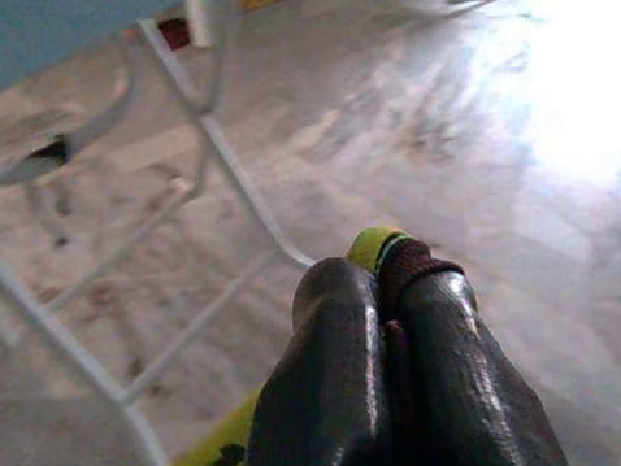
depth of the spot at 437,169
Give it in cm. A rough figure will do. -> 113 centimeters.
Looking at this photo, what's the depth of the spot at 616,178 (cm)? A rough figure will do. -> 107 centimeters.
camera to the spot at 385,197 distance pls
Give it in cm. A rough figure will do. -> 108 centimeters.
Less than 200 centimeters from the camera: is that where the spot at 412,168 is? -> Yes.
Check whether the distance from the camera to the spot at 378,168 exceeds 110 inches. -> No.
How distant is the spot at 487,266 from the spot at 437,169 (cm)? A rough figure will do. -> 28 centimeters.
